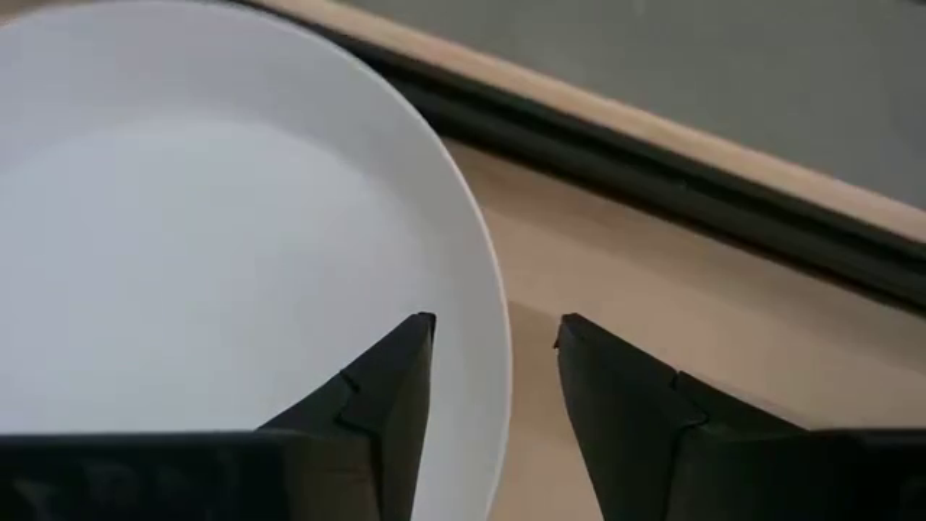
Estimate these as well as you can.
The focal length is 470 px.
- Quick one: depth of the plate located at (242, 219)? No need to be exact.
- 0.19 m
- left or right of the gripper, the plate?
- Left
